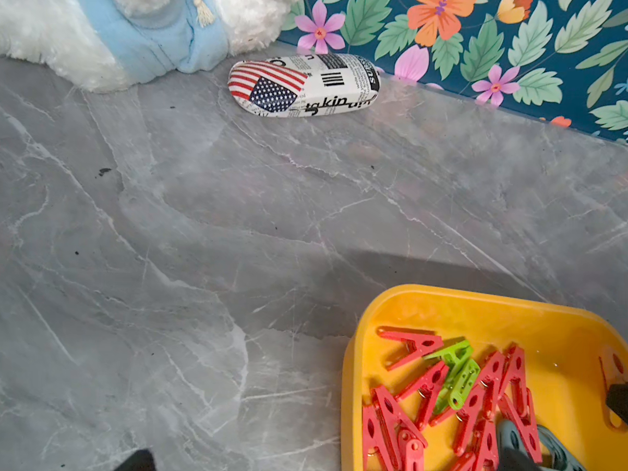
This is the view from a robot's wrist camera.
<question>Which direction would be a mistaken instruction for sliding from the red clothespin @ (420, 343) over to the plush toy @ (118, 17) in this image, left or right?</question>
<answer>right</answer>
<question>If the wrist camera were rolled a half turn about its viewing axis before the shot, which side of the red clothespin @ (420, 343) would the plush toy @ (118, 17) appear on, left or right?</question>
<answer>right</answer>
